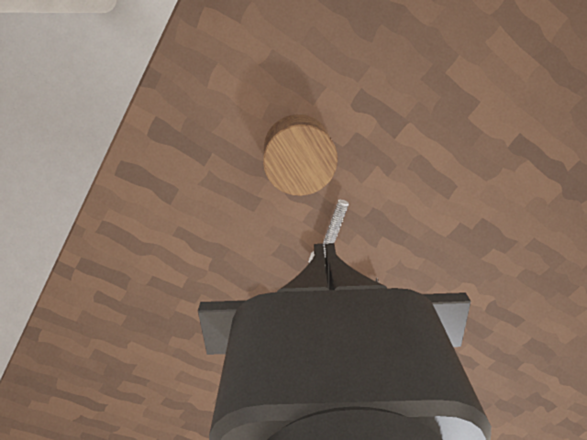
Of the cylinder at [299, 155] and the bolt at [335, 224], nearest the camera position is the cylinder.
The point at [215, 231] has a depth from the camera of 28.5 cm.
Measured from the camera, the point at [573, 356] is 37.2 cm away.
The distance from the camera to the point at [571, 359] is 37.5 cm.
